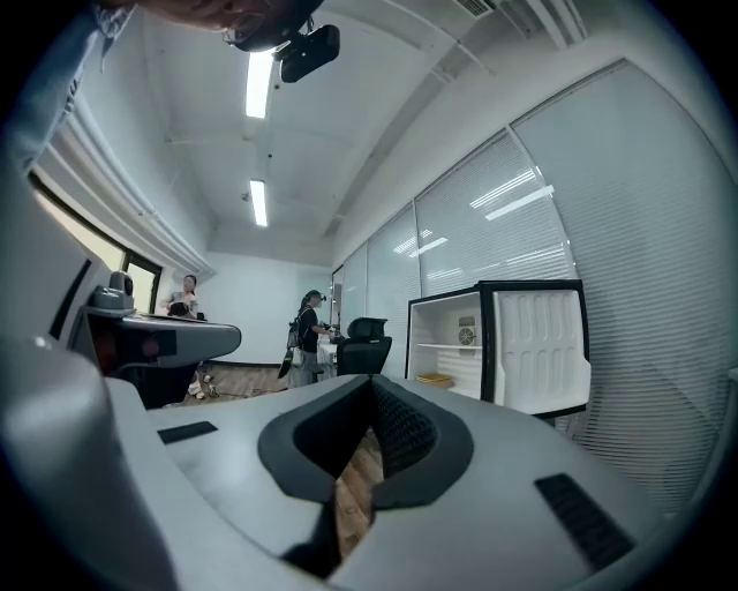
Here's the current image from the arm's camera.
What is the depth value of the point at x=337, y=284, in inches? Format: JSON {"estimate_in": 160.6}
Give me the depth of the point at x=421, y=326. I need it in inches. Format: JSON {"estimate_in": 34.5}
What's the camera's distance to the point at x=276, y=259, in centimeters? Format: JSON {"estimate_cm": 387.0}
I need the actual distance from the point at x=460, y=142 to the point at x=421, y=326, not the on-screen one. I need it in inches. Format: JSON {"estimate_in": 62.4}
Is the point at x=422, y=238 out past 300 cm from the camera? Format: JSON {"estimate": false}
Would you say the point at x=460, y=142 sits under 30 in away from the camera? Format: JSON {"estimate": false}
